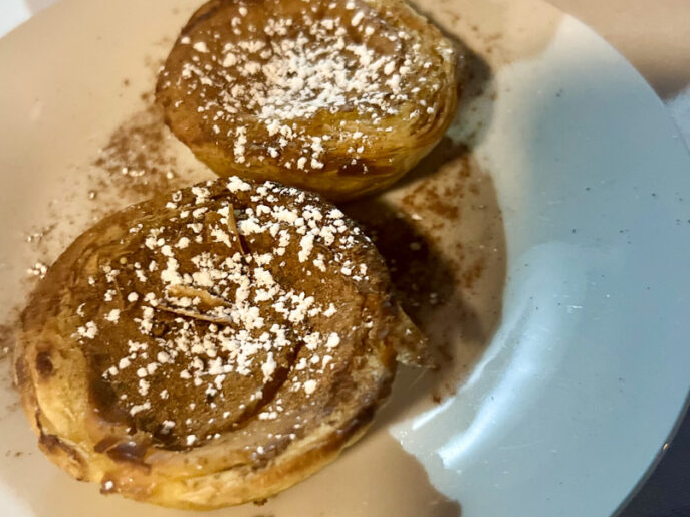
the depth at pixel x=194, y=265? Roughly is fine. Answer in a sentence. Pixel x=194, y=265 has a depth from the camera of 8 inches.
Tell me: pixel x=208, y=107 or the golden brown pastry at x=210, y=343, which is nearer the camera? Answer in a sentence. Of pixel x=208, y=107 and the golden brown pastry at x=210, y=343, the camera is closer to the golden brown pastry at x=210, y=343.
how far away is pixel x=629, y=300 from the camera in this shot
Roughly is fine. Answer in a sentence. Relative to the camera, pixel x=629, y=300 sits at a depth of 8 inches.
please estimate depth for pixel x=597, y=83
Roughly is fine. Answer in a sentence. Seen from the camera, pixel x=597, y=83 lies at a depth of 9 inches.
Distance between pixel x=208, y=107 and pixel x=194, y=265 please
Roughly is fine. Answer in a sentence. Measured in 3D, the distance from pixel x=208, y=107 to pixel x=194, y=265 is 2 inches.
Compute the norm of the vector from pixel x=597, y=83 to the golden brown pastry at x=210, y=343. Roughly is fine. Answer in a sentence. The 3D distance between pixel x=597, y=83 and the golden brown pastry at x=210, y=343 comes to 4 inches.
